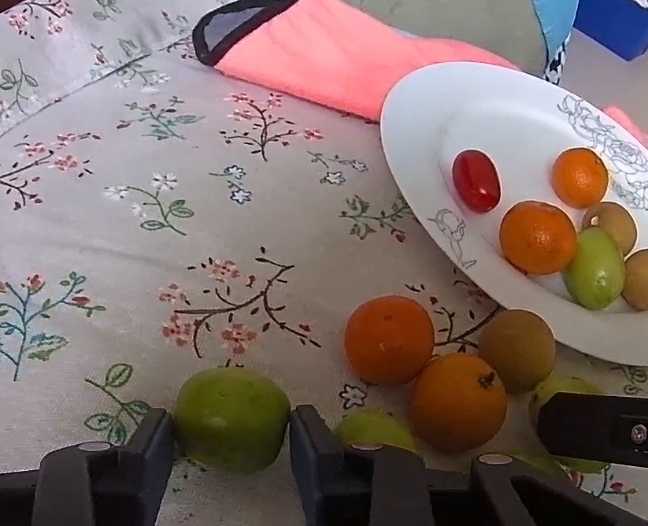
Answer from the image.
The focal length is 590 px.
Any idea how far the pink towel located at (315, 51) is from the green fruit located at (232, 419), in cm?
22.2 cm or so.
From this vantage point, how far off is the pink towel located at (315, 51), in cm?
The pink towel located at (315, 51) sits about 30.1 cm away.
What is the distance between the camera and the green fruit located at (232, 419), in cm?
Its depth is about 13.9 cm.
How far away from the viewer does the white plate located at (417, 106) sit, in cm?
Roughly 28.9 cm from the viewpoint.
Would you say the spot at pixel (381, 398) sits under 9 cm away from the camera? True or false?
False
